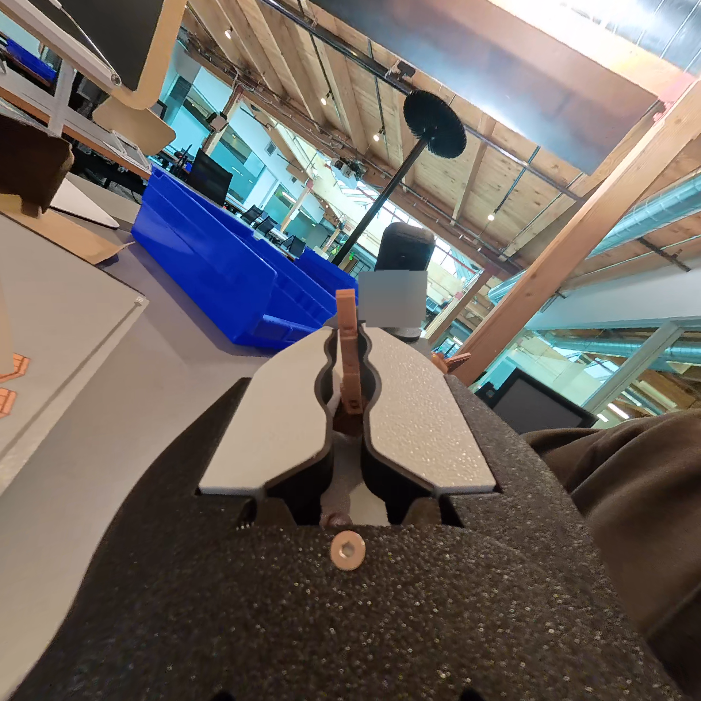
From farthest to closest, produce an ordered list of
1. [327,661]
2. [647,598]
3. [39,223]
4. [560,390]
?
[560,390]
[39,223]
[647,598]
[327,661]

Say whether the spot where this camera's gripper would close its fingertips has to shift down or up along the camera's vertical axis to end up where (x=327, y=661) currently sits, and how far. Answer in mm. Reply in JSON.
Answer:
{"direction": "down", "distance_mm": 51}

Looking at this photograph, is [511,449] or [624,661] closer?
[624,661]

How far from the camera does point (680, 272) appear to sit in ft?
9.552

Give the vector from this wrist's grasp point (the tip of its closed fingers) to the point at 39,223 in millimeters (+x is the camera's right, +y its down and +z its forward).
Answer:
(-300, -113, 139)

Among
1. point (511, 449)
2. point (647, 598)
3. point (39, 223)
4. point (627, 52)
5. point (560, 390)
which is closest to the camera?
point (511, 449)

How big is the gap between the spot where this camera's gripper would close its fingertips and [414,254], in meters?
0.135

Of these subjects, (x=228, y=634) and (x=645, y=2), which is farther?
(x=645, y=2)

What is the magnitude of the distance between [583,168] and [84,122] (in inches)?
112.27

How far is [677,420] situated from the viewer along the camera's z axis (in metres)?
0.287

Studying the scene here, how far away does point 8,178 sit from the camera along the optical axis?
28.9cm

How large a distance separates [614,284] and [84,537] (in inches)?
208.73

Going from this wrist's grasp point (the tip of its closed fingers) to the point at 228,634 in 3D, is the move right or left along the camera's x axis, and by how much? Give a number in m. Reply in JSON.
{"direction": "left", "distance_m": 0.016}

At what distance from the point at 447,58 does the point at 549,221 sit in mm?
2802

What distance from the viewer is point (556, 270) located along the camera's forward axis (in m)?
1.693

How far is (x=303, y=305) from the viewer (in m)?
0.540

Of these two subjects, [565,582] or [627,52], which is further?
[627,52]

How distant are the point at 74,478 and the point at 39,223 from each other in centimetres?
29.3

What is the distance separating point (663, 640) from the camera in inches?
7.41

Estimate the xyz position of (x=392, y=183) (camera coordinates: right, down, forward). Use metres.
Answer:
(0.232, -0.926, 1.634)

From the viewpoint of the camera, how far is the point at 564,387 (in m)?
3.839

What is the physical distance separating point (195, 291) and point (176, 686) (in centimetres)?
40.4

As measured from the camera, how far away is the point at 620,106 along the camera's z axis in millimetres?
1747

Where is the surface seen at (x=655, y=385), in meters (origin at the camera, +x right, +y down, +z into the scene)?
(4.118, 0.471, 3.970)

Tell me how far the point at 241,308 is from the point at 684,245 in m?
4.604

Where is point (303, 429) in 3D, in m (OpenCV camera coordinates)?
(-0.012, 0.021, 0.077)

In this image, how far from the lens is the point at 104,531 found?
124 mm
